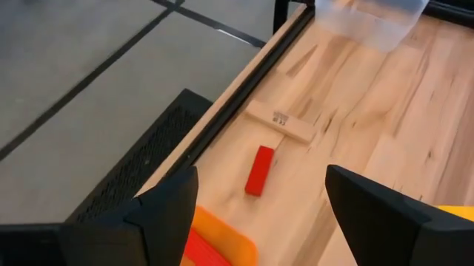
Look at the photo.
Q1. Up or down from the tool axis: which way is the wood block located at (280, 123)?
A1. Down

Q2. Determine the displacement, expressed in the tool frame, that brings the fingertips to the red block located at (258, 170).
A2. 0.018 m right, 0.117 m down, 0.225 m forward

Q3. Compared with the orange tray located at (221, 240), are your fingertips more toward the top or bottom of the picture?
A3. Top

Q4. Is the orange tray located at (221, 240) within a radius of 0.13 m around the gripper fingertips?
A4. No

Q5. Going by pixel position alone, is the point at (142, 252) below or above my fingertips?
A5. Below

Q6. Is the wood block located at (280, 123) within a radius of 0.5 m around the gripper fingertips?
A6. Yes

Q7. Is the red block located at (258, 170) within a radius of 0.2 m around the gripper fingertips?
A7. No

